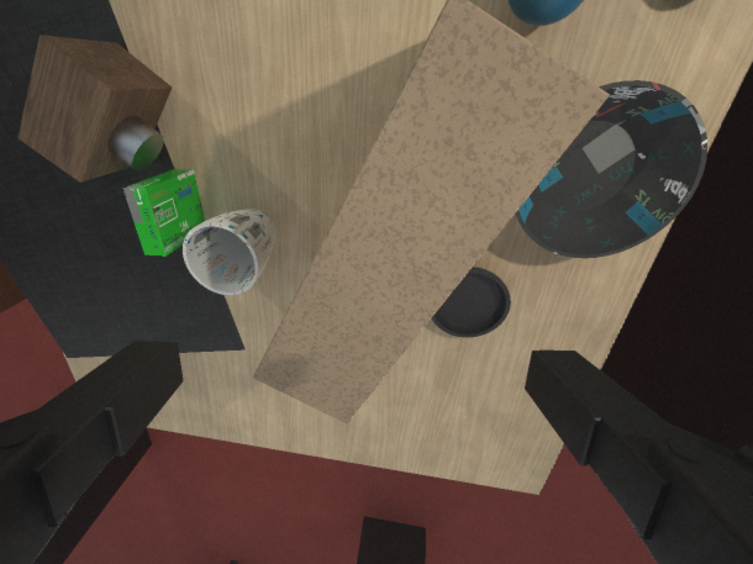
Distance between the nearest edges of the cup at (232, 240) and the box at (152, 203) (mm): 16
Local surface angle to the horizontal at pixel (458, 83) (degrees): 0
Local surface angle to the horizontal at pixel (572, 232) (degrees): 54
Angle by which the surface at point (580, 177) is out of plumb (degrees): 90
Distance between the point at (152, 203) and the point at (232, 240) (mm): 69
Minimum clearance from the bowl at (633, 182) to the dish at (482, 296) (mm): 44
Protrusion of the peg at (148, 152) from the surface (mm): 18
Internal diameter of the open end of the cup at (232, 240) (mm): 50
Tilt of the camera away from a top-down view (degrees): 29
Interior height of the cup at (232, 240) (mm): 61
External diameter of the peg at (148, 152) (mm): 31
